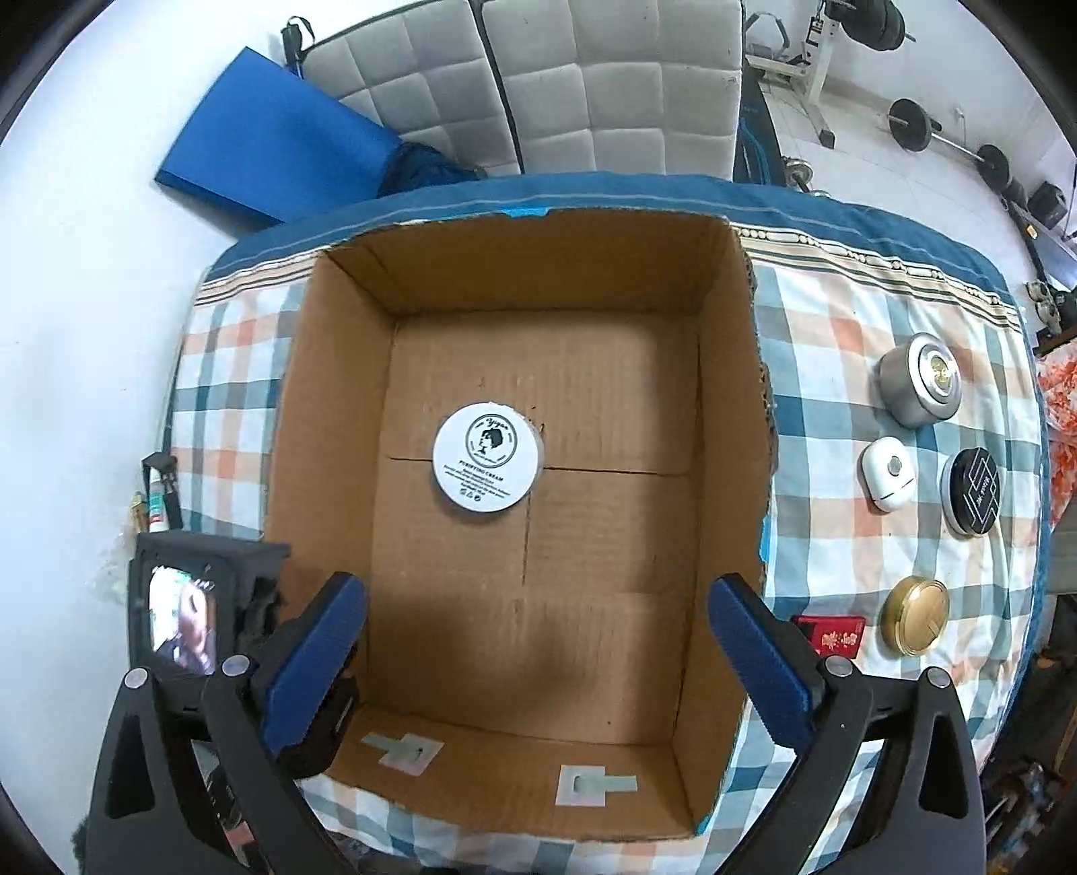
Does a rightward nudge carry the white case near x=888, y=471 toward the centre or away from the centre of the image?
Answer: away from the centre
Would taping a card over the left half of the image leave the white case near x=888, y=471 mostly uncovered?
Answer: yes
